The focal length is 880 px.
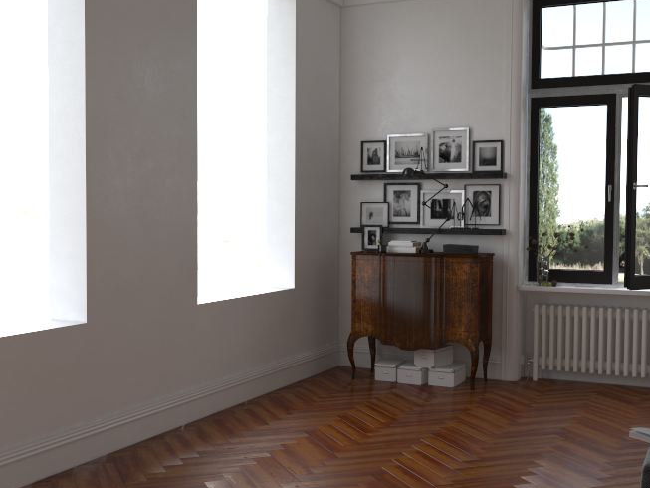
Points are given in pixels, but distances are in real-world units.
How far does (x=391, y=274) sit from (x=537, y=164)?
178cm

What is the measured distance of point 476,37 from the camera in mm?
8401

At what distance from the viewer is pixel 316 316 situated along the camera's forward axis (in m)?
8.59

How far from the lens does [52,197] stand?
18.3 ft

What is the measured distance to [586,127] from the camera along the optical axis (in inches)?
326

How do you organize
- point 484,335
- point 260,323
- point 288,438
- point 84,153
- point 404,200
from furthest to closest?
point 404,200, point 484,335, point 260,323, point 288,438, point 84,153

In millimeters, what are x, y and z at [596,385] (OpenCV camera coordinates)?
(2493, 1303, 8153)

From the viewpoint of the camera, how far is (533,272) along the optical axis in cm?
849

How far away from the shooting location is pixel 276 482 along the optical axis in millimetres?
5131

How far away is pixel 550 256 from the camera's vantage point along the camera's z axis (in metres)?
8.45

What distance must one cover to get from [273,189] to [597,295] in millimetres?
3143

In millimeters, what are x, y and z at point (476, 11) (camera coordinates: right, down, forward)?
(1426, -2192, 8391)

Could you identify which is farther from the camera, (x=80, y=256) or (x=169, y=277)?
(x=169, y=277)

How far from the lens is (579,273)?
8317mm

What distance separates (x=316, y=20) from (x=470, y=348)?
3405mm

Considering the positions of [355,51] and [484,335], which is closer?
[484,335]

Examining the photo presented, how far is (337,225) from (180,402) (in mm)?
3148

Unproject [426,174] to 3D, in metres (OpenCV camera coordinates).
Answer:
(0.96, -0.65, 8.37)

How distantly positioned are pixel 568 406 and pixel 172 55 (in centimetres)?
419

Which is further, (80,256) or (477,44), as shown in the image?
(477,44)

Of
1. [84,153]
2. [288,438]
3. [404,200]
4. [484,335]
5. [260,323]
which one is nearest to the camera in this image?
[84,153]

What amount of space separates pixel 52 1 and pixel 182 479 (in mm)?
3066

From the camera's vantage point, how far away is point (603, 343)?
817 cm
